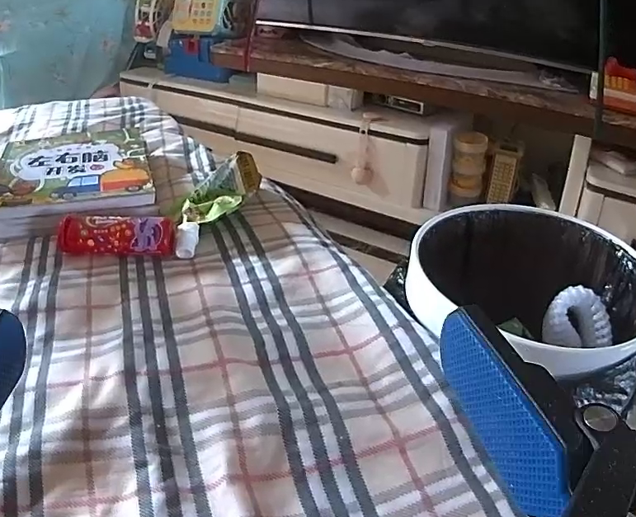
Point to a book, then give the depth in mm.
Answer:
(72, 178), 430 mm

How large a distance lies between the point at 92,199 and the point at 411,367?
29.1 cm

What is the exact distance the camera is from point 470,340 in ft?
0.340

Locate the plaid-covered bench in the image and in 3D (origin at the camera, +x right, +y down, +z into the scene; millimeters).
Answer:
(187, 448), at (-61, 98, 239)

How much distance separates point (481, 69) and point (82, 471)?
1.319 meters

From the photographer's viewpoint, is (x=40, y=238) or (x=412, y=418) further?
(x=40, y=238)

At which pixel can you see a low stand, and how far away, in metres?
[336, 135], 1.330 metres

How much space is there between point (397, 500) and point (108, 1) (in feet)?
6.150

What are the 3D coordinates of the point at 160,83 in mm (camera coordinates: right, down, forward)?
(-527, -586, 1588)

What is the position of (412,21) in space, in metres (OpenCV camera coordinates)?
(0.281, -0.640, 1.288)

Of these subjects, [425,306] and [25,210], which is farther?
[25,210]

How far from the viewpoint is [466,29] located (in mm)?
1219

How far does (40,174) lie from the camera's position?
0.430 meters

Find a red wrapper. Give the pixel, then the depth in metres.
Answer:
[110, 236], 0.366 metres

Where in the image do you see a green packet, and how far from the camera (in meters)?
[214,195], 0.443 meters

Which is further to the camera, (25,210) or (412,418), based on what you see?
(25,210)

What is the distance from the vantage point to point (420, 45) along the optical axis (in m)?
1.314

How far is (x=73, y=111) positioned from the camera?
0.636 m

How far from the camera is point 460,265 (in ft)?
1.435

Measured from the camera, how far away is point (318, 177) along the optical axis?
1417mm

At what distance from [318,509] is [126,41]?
187.2 centimetres

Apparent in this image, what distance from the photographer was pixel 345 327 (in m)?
0.330
